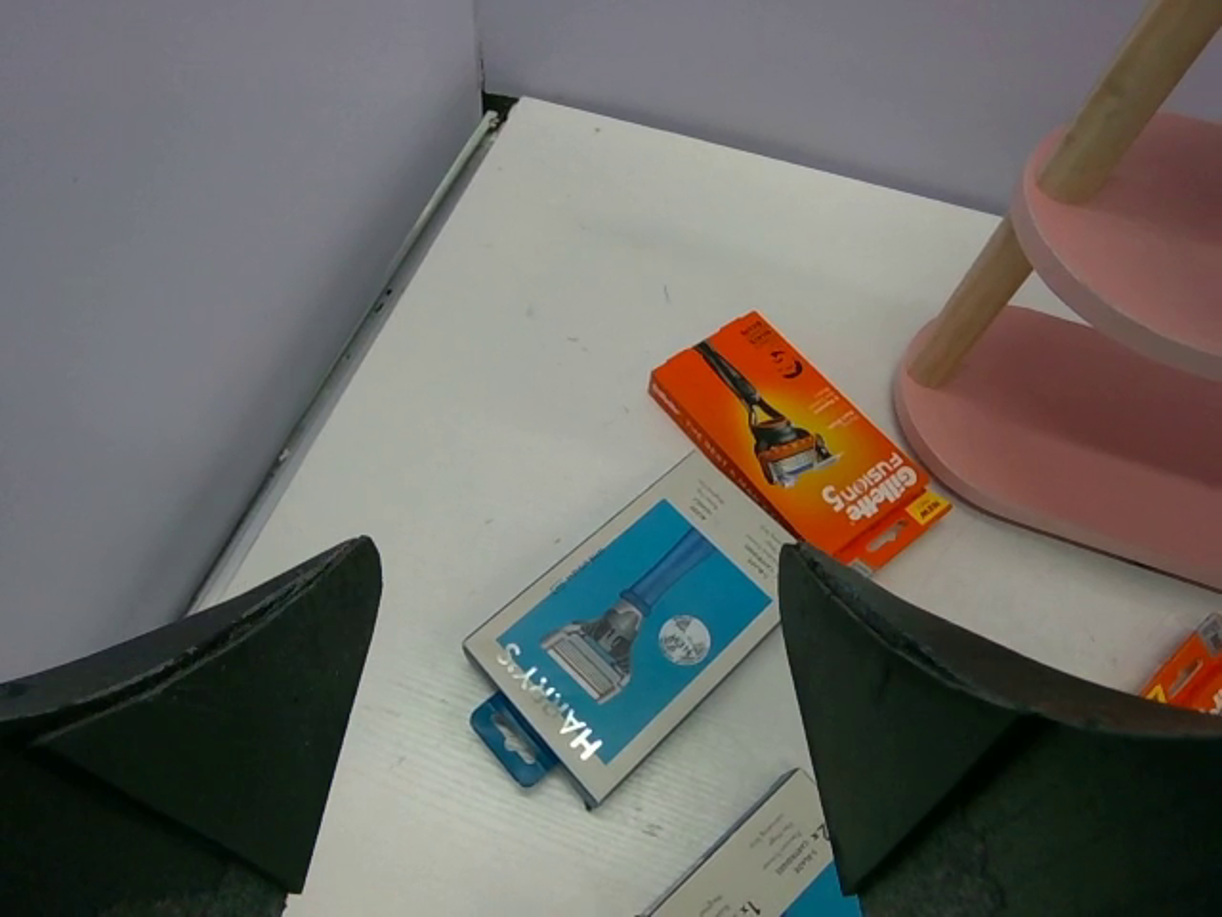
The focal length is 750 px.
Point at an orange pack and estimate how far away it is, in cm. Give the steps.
Location: (778, 428)
Endpoints: (693, 346), (903, 547)
Size in the image = √((903 - 693)² + (547 - 346)²) = 291 px
True size ≈ 19.4 cm
Distance from the camera = focal length · true size / size in the image = 750 · 19.4 / 291 = 50.0 cm
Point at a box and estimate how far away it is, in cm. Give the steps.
Location: (621, 639)
Endpoints: (496, 758), (751, 503)
Size in the image = √((751 - 496)² + (758 - 503)²) = 361 px
True size ≈ 20.8 cm
Distance from the camera = focal length · true size / size in the image = 750 · 20.8 / 361 = 43.2 cm
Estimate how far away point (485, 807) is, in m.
0.403
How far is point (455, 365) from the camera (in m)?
0.544
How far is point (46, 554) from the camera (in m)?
0.369
